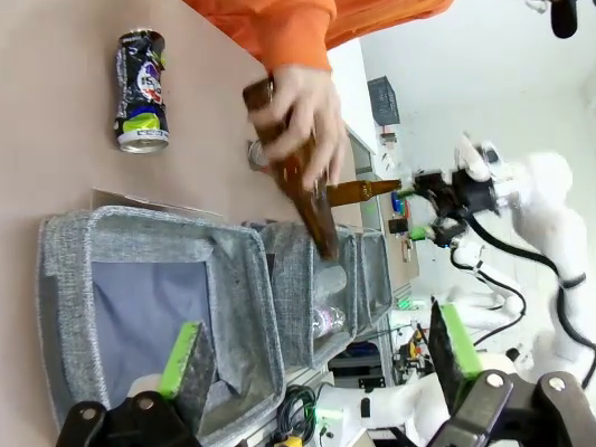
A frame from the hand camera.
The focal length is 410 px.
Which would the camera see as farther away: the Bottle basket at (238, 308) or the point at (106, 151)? The Bottle basket at (238, 308).
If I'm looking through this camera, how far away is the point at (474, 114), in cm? 347.3 cm.
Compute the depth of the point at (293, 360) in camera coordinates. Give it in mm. 563 mm.
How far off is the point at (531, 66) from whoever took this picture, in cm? 273.4 cm.
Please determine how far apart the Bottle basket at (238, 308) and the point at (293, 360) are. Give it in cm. 11.7 cm.
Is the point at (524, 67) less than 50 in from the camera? No.
